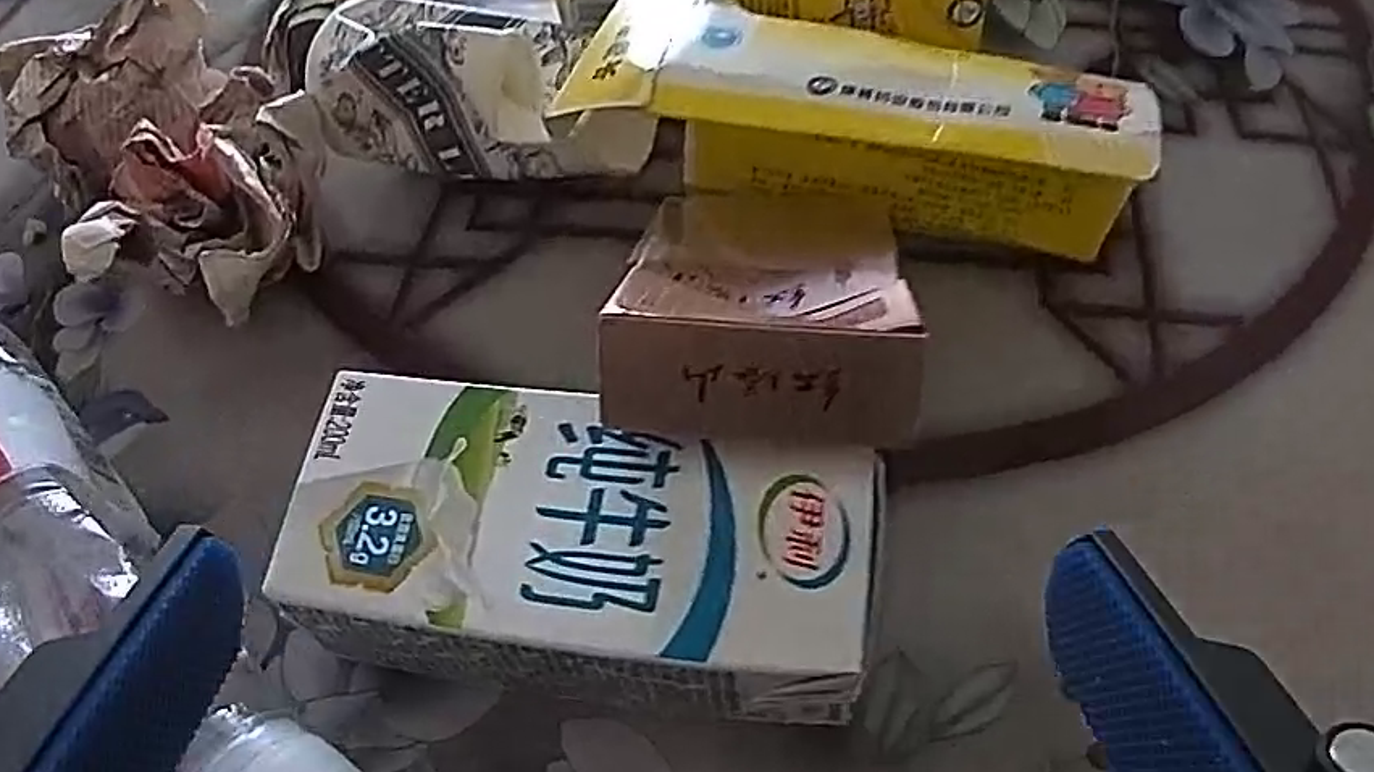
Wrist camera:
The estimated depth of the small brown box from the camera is 16.4cm.
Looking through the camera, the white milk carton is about 17.3cm away.
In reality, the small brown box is 5.4cm wide.
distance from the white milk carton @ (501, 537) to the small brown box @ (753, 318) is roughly 6.0cm
